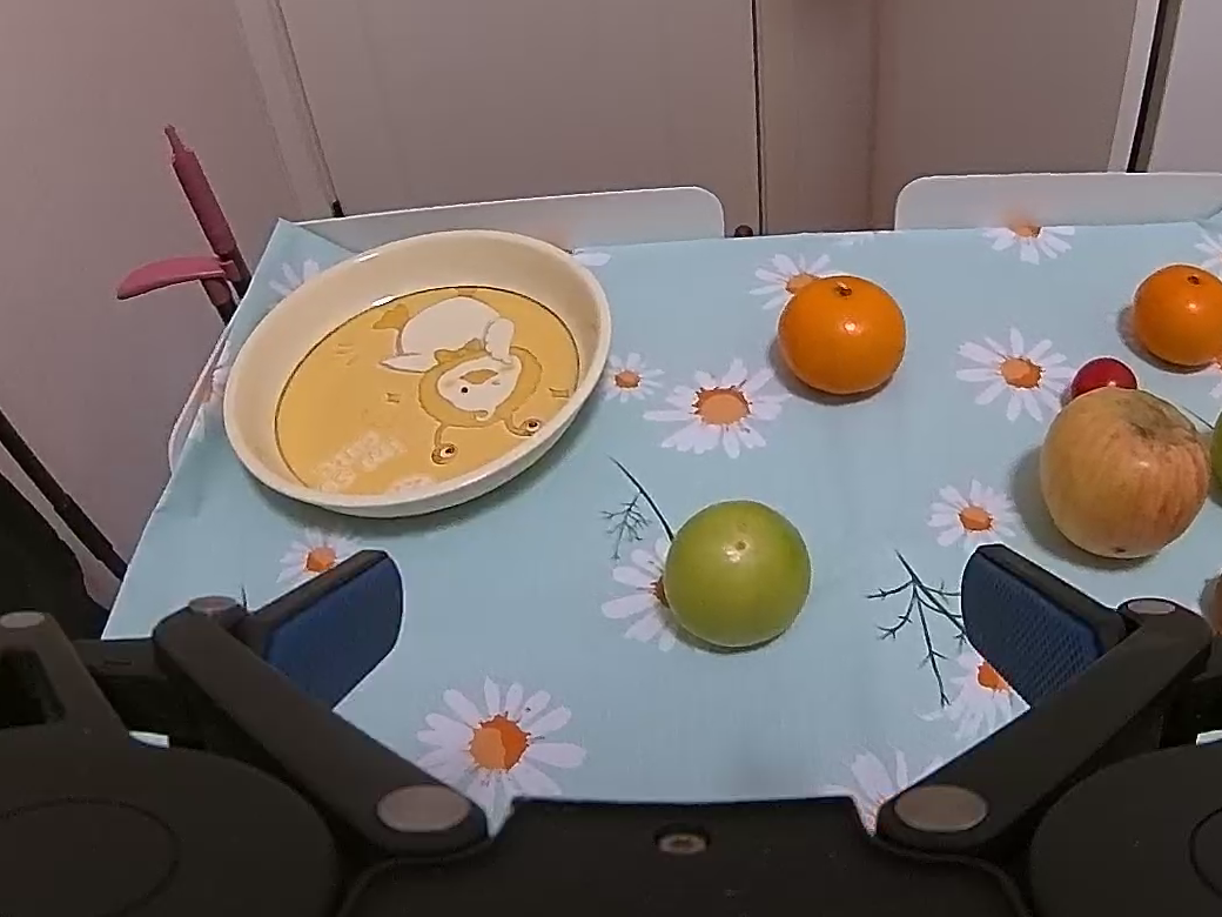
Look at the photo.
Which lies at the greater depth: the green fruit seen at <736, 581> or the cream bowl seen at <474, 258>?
cream bowl
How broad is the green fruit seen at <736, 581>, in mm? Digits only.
52
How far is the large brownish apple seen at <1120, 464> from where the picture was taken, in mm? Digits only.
301
